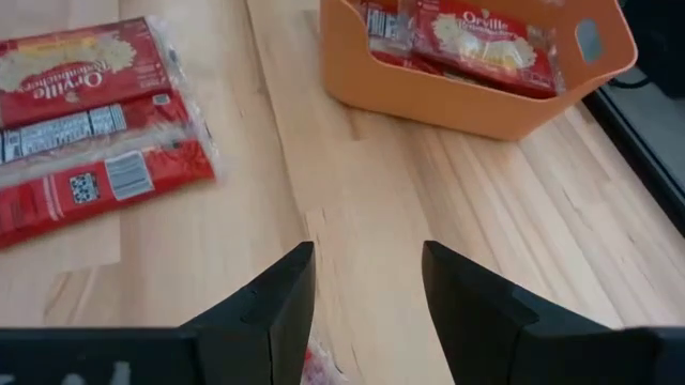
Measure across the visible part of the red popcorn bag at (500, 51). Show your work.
True size: about 16.3 cm
Endpoints: (413, 19), (560, 73)
Size in the image = sqrt((560 - 413)^2 + (73 - 19)^2) = 157 px
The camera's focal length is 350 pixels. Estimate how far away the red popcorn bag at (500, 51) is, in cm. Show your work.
Depth = focal length * true size / size in the image = 350 * 16.3 / 157 = 36.3 cm
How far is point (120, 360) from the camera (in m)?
0.04
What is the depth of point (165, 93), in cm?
32.2
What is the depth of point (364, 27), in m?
0.27
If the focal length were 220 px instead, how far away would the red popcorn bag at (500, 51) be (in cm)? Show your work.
Depth = focal length * true size / size in the image = 220 * 16.3 / 157 = 22.8 cm
